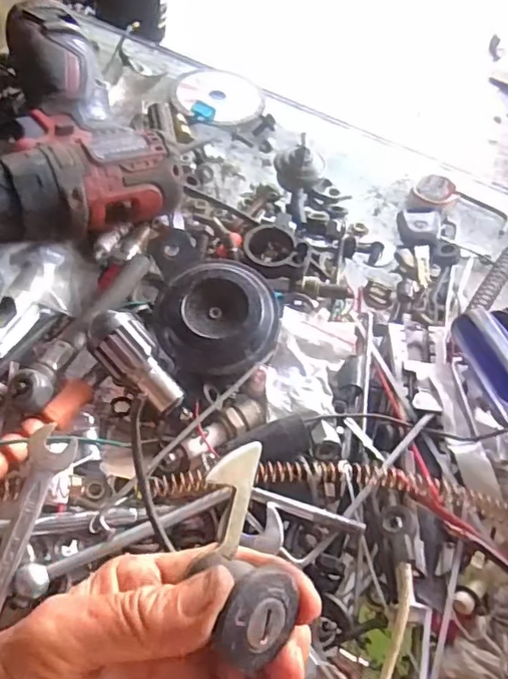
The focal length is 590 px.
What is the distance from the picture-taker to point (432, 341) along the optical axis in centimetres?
35.5

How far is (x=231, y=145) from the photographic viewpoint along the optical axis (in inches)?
17.64

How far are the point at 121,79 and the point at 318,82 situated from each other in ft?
6.511

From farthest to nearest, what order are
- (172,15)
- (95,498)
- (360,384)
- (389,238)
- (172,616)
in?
1. (172,15)
2. (389,238)
3. (360,384)
4. (95,498)
5. (172,616)

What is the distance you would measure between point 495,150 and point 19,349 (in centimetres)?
220.6

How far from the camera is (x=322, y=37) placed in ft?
7.901

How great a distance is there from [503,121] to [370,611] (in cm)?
234.0

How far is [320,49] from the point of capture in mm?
2361

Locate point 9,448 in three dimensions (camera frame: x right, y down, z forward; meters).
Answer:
(-0.123, 0.055, 0.287)

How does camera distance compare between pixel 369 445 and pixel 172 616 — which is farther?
pixel 369 445

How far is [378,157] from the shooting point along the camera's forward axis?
1.540ft

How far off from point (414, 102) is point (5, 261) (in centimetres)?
228.9

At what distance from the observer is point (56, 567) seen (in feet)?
0.846

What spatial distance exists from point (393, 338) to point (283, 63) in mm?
2182

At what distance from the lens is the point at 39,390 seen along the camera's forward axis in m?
0.292

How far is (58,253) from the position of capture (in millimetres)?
339

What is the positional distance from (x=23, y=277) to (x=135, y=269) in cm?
6.5

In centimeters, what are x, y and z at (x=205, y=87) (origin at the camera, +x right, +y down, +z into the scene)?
(-4.0, -20.7, 48.3)

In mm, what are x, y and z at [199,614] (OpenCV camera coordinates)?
(-16, 78, 167)

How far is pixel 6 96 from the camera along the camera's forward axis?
0.431 m

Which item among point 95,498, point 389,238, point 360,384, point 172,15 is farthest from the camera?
point 172,15

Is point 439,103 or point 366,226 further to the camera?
point 439,103
